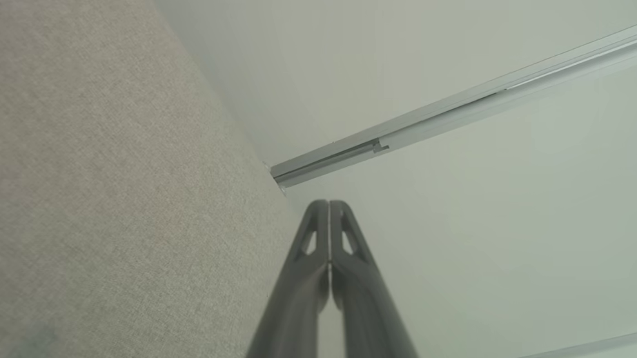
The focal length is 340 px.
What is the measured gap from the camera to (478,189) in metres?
0.751

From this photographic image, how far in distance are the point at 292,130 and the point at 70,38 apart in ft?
1.667

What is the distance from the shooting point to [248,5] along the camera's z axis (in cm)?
57.1

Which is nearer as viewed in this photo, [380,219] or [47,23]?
[47,23]

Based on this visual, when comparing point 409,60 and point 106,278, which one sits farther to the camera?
point 409,60

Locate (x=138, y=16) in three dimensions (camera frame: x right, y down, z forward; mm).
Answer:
(-157, -142, 292)

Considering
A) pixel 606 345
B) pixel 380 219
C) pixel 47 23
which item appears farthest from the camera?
pixel 606 345

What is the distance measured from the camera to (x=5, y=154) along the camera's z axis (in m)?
0.156

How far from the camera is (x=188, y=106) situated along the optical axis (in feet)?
1.029

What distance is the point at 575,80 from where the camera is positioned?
581 mm

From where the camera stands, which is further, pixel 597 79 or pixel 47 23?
pixel 597 79

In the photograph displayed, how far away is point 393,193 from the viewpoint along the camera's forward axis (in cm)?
78.7

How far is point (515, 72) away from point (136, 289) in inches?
25.81

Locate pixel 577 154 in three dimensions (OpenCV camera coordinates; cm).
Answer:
(53.4, -4.9, 67.0)

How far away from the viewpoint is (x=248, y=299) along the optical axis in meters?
0.291

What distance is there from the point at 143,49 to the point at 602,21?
2.241ft

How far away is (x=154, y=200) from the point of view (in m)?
0.231

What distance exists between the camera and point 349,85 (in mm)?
643

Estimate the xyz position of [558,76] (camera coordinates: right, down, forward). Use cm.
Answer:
(43.2, -18.4, 57.9)

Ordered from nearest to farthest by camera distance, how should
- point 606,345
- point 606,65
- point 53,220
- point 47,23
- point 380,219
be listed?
point 53,220 < point 47,23 < point 606,65 < point 380,219 < point 606,345

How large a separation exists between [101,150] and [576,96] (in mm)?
743

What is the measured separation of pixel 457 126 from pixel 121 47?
1.949 feet

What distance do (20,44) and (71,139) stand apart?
2.24 inches
